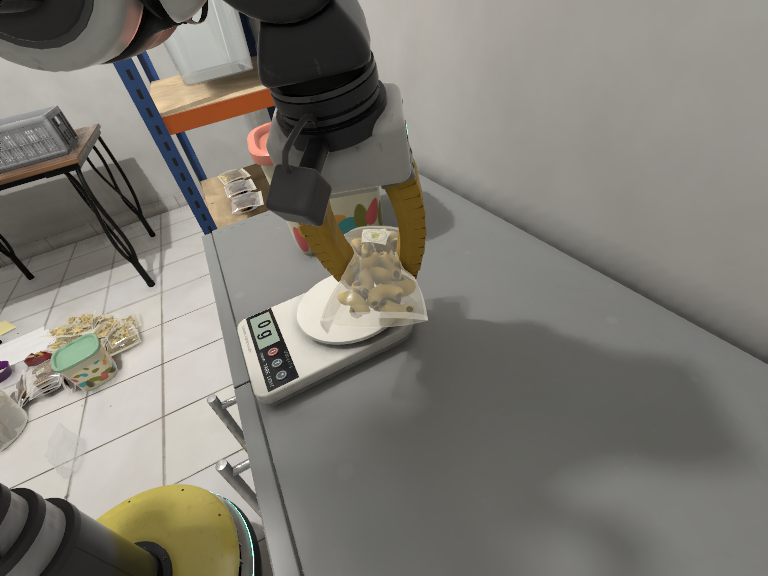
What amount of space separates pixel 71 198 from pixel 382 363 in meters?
3.24

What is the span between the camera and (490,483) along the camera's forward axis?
0.28 metres

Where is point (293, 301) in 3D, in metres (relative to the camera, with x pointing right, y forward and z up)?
(-0.109, 0.455, -0.016)

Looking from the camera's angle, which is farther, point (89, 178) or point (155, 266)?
point (89, 178)

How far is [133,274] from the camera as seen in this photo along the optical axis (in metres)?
2.28

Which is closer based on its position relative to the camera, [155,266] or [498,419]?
[498,419]

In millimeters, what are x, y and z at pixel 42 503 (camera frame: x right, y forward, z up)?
(-508, 564, -321)

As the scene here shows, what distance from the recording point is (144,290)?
2116mm

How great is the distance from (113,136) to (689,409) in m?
3.30

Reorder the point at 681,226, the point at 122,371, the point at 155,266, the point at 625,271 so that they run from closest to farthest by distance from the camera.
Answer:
the point at 681,226 < the point at 625,271 < the point at 122,371 < the point at 155,266

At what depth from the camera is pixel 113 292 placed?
7.070ft

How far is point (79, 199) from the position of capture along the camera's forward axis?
2685 mm

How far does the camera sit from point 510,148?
19.82 inches

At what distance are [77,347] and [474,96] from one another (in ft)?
5.91

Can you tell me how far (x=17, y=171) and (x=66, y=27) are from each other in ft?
6.91

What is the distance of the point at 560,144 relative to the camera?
1.408 ft

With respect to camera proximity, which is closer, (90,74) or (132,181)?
(90,74)

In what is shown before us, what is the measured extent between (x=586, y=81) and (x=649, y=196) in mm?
128

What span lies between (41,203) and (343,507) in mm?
3361

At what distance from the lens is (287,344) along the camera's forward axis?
1.312ft

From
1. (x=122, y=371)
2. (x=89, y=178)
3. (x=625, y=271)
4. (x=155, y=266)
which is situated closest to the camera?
(x=625, y=271)

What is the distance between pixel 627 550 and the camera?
23.8 cm

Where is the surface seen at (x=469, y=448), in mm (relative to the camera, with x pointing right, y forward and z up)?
(69, 305, -129)
